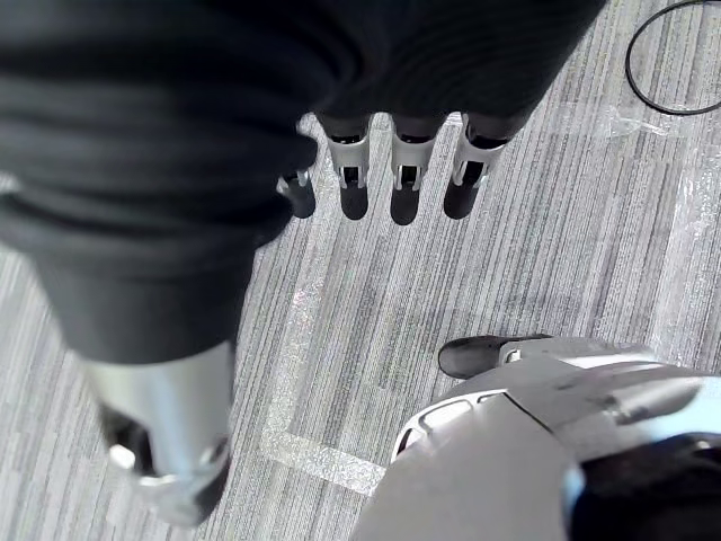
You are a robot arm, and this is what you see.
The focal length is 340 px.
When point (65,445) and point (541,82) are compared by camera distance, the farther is point (65,445).
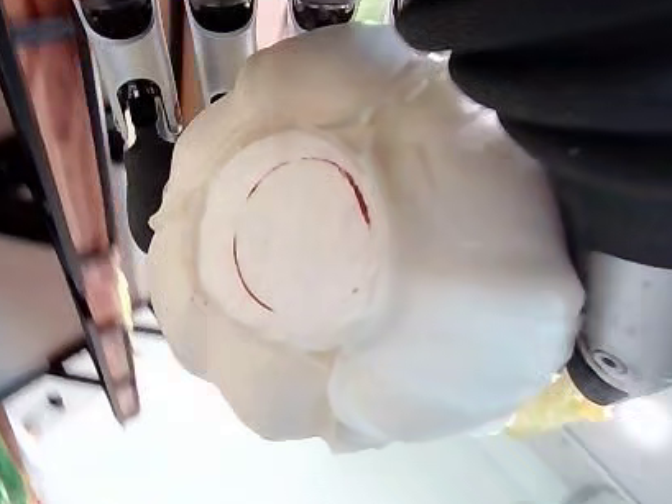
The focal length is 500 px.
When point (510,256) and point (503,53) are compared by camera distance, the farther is point (510,256).
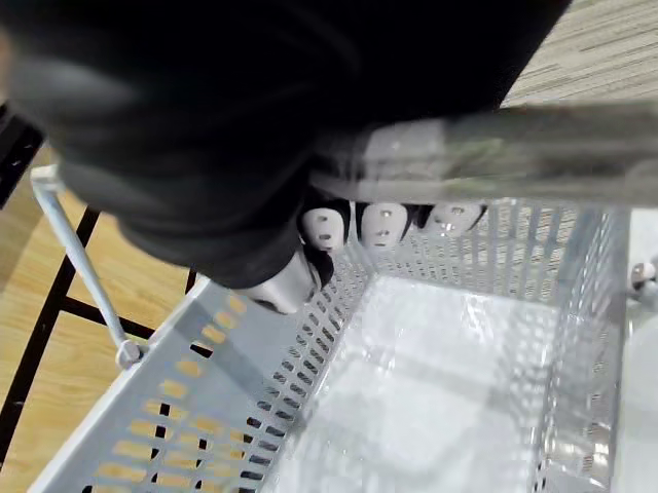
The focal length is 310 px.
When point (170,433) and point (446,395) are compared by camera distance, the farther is point (446,395).
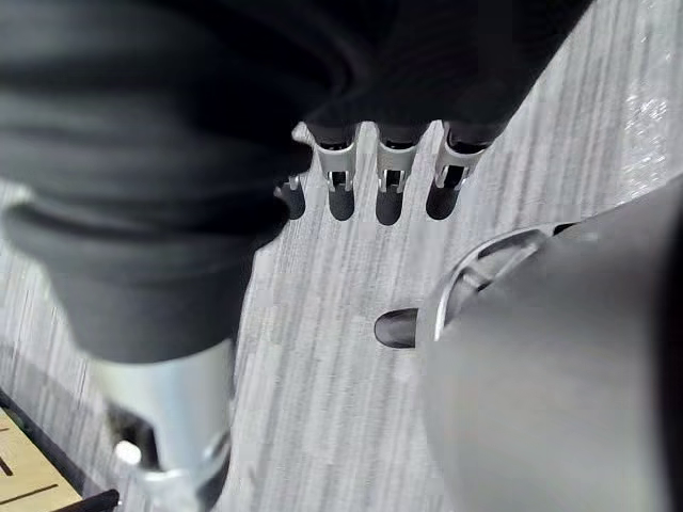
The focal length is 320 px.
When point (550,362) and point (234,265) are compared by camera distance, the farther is point (550,362).
